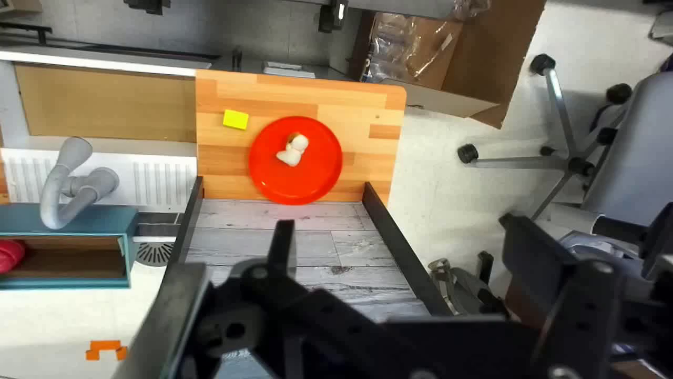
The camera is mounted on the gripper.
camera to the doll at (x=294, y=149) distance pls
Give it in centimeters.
72.4 cm
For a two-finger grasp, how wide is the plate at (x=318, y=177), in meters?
0.181 m
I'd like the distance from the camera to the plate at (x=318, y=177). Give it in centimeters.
78.2 cm
